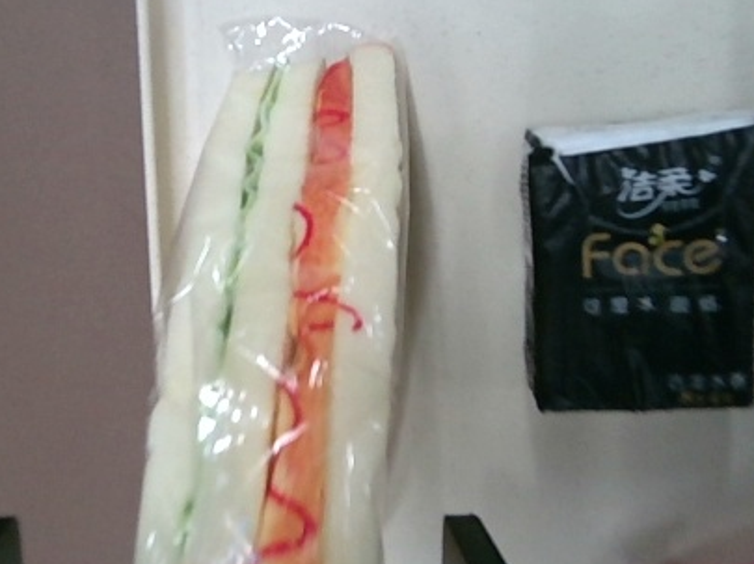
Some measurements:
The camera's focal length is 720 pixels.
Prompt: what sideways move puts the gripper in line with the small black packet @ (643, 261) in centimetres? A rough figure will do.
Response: right by 9 cm

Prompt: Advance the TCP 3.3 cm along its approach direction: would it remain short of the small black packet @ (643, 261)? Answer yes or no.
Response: no

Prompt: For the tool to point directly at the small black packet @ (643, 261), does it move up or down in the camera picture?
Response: up

